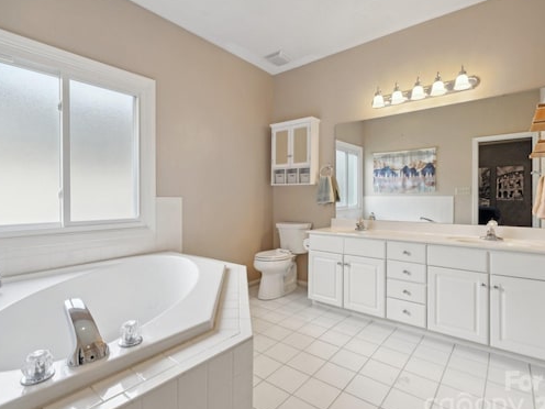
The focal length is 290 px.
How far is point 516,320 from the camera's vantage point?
1.89 m

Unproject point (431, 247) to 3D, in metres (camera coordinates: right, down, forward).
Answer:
(1.21, 0.33, 2.22)

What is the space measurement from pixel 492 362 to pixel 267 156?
9.33 feet

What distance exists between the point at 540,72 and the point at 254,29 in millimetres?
2339

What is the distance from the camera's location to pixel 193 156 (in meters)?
2.82

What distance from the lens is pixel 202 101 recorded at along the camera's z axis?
289cm

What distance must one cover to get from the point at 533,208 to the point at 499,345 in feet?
3.18

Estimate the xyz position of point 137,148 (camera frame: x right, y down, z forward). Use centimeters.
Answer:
(-114, -47, 240)

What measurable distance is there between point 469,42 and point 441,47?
0.21 meters

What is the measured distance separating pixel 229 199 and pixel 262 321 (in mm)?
1323

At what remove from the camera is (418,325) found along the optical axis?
2.28m

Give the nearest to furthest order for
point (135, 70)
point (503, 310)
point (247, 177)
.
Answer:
point (503, 310)
point (135, 70)
point (247, 177)

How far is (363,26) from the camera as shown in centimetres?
271

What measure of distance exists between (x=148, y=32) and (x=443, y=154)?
278 centimetres

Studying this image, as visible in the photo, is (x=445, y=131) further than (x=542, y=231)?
Yes

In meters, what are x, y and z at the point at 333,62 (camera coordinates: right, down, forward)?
(0.68, -1.59, 3.21)

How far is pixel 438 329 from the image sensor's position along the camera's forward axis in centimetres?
219

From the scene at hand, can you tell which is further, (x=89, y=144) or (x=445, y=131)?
(x=445, y=131)

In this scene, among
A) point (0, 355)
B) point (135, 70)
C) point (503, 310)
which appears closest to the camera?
point (0, 355)

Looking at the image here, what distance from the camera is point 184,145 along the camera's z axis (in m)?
2.72

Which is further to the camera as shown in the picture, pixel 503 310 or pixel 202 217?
pixel 202 217

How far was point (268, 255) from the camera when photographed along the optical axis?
3048 mm

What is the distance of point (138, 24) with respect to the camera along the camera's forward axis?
2.37 metres
